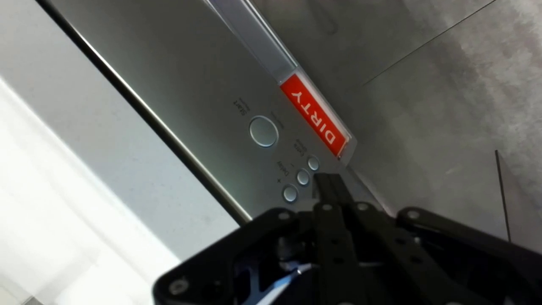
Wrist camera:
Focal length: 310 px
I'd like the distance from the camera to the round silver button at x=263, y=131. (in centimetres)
Around 20.5 centimetres.

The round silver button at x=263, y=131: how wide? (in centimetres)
Just about 2.2 centimetres.

